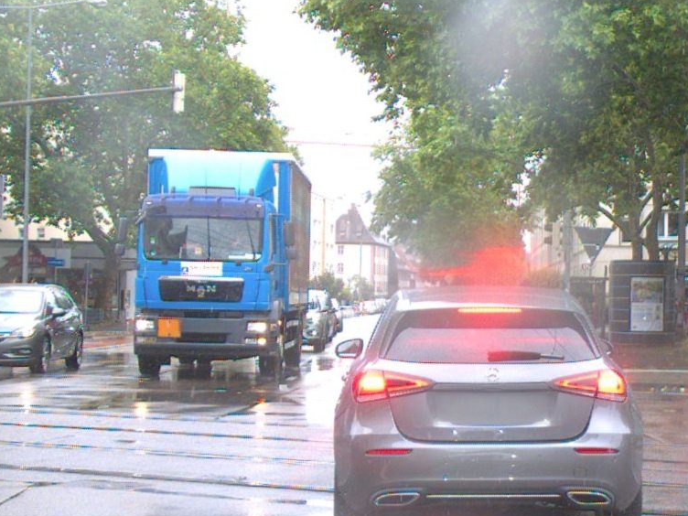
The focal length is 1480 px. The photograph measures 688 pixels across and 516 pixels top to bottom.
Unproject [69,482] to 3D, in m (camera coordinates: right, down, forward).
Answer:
(-2.05, 1.62, 11.38)

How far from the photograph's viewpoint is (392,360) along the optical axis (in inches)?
307

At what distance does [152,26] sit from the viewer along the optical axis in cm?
7446

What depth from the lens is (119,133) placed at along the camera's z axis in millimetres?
72907

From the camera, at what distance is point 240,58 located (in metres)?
74.7

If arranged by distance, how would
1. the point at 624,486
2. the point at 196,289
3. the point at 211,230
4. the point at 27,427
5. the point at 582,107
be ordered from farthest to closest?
the point at 582,107 > the point at 211,230 > the point at 196,289 > the point at 27,427 > the point at 624,486

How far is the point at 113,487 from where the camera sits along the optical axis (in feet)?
36.4

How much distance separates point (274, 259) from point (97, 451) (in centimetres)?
1194

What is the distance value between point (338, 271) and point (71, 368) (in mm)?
21413

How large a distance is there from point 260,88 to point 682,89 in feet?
118

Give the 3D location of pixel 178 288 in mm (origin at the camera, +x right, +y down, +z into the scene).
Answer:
(-2707, 482, 24839)

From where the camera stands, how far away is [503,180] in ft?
201

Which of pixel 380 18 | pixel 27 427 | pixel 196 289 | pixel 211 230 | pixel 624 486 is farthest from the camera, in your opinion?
pixel 380 18

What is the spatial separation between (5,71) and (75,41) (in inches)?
614

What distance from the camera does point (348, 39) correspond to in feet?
107

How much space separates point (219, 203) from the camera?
82.7ft

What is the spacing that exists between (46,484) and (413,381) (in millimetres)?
4350

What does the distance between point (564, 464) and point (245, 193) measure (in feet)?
61.8

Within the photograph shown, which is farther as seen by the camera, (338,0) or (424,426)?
(338,0)

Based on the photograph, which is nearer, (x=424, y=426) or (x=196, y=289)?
(x=424, y=426)

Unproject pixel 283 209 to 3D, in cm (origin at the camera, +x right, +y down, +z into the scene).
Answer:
(-109, -83, 2732)

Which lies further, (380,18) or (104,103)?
(104,103)

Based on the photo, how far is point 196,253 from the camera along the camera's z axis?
2487cm
